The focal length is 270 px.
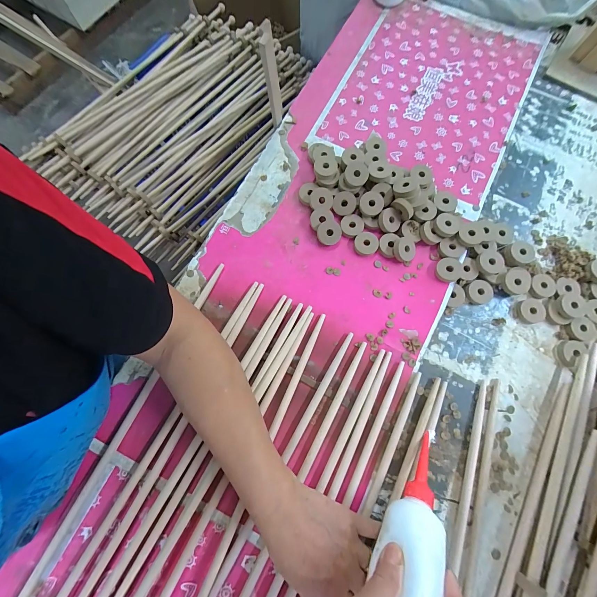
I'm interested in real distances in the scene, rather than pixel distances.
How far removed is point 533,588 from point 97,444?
520mm

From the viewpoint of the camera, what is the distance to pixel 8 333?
15.5cm

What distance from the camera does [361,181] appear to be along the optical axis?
0.394 m

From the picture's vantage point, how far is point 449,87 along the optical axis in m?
0.463

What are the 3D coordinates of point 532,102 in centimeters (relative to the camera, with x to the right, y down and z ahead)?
(40.0, -33.5, 45.6)

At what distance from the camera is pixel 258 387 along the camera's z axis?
344mm

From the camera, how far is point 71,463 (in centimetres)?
25.9

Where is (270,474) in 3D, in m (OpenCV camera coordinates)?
(-0.030, 0.186, 0.281)

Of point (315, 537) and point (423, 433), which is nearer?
point (315, 537)

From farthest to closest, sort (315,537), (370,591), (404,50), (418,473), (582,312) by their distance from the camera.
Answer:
(404,50) > (582,312) > (418,473) > (315,537) > (370,591)

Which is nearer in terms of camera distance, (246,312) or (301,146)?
(246,312)

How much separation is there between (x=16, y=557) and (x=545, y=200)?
849 millimetres

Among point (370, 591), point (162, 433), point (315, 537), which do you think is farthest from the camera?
point (162, 433)

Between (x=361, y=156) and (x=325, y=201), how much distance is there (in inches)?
3.43

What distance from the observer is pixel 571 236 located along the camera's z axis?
40.7 cm

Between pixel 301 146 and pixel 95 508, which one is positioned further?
pixel 301 146

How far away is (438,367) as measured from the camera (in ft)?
1.201

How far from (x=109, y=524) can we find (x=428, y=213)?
575mm

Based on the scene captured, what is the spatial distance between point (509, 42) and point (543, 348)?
54.3cm

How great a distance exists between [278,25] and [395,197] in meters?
1.266

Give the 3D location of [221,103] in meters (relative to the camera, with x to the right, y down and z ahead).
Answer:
(-0.216, -0.549, 0.748)

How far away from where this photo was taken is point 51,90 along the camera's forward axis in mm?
1242

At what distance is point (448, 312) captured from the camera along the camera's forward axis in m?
0.381
